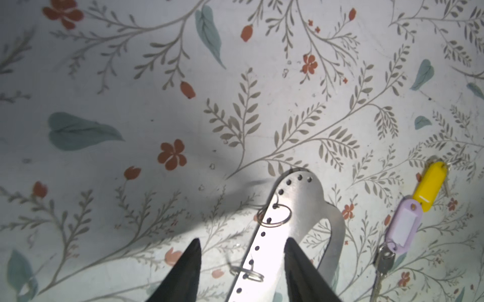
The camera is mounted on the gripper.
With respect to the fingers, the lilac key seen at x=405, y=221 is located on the right.
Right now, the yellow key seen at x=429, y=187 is 18.6 cm from the gripper tips.
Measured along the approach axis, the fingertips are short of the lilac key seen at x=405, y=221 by 4.8 cm.
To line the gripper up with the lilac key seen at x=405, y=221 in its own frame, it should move 15.0 cm to the right and 3.6 cm down.
